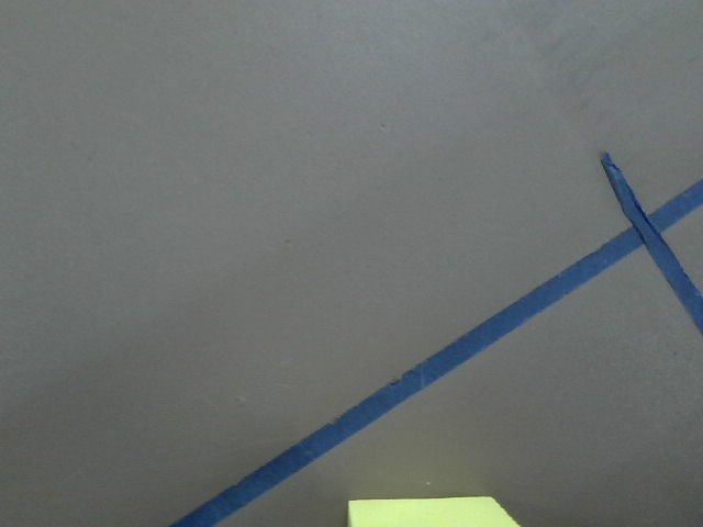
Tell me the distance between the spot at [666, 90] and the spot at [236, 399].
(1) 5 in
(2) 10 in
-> (2)
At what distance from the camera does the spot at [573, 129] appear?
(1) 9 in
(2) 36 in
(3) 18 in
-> (1)
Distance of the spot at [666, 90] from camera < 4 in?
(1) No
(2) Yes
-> (1)
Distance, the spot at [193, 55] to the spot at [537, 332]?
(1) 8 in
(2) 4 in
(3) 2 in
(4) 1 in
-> (1)
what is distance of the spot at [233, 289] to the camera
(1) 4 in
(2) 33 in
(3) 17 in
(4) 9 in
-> (4)
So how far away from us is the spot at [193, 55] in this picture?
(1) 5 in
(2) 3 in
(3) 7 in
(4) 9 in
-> (4)
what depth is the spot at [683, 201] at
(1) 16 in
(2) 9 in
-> (2)
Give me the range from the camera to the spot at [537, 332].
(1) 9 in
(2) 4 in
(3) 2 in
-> (1)
